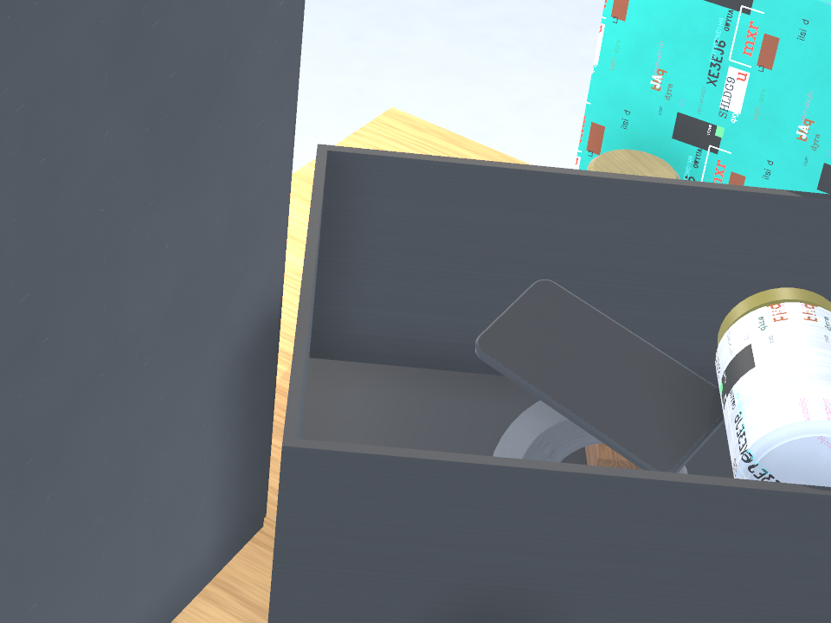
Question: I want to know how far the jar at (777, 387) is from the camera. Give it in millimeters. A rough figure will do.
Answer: approx. 990 mm

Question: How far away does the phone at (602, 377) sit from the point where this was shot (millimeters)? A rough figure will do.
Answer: approx. 1091 mm

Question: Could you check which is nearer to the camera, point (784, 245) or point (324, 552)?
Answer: point (324, 552)

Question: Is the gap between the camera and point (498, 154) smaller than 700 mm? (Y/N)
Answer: N

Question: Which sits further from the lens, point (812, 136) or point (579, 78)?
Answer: point (579, 78)

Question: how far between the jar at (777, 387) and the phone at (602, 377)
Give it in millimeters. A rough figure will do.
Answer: approx. 131 mm

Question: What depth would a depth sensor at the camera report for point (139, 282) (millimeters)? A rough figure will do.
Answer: approx. 880 mm

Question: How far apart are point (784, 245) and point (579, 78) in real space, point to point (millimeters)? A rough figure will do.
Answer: approx. 2454 mm

